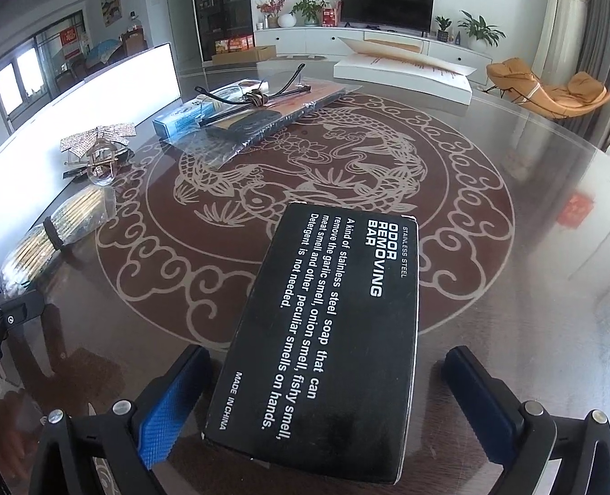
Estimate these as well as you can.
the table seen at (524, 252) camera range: 14.1 cm.
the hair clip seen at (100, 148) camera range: 20.2 cm.
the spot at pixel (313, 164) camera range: 20.5 cm.
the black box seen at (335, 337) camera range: 8.3 cm.
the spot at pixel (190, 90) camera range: 40.1 cm.
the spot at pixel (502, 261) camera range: 13.7 cm.
